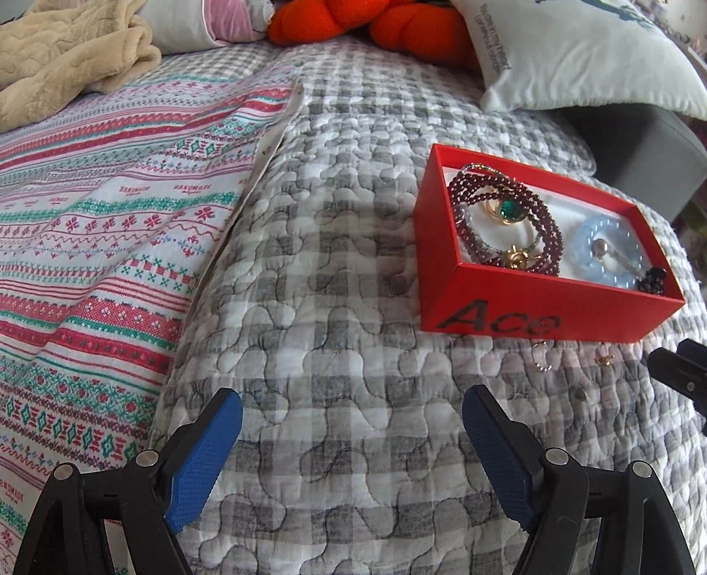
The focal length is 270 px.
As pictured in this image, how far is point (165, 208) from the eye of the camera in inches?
10.04

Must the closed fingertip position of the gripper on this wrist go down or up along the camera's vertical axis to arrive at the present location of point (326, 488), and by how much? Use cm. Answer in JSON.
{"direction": "down", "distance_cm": 4.6}

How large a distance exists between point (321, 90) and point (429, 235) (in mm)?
302

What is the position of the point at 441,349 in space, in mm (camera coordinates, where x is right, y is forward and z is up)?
(45, 165, -27)

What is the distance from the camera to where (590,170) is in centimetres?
34.5

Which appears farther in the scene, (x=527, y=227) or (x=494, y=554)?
(x=527, y=227)

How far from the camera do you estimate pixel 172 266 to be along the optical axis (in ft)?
0.73

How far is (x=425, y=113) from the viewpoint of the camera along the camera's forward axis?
0.34 metres

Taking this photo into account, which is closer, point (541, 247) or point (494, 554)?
point (494, 554)

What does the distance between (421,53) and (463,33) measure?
9.4 cm

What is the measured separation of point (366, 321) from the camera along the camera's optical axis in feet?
0.56

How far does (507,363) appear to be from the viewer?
0.537 ft

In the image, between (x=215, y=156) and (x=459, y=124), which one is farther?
(x=459, y=124)

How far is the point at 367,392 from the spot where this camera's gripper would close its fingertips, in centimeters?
2.2

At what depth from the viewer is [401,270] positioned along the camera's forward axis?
19.1 centimetres

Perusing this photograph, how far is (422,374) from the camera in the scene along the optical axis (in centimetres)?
15.6

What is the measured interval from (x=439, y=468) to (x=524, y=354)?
83 mm

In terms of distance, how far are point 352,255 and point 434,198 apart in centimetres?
5.8

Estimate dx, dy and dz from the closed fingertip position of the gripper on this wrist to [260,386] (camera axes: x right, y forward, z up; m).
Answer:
(-0.045, 0.016, -0.008)

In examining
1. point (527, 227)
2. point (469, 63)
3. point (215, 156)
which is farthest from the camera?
point (469, 63)

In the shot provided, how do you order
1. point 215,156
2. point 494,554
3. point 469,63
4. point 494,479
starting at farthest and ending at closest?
point 469,63 > point 215,156 > point 494,554 > point 494,479

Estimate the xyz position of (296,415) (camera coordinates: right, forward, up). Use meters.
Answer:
(-0.027, 0.140, -0.054)

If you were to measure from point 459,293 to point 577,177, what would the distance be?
0.29 metres

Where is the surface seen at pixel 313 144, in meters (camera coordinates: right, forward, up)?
(-0.036, 0.261, 0.133)

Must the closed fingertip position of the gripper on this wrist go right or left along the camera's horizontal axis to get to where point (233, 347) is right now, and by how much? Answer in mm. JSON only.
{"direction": "left", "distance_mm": 63}

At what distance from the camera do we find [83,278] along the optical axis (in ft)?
0.71

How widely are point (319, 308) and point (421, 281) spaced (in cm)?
5.9
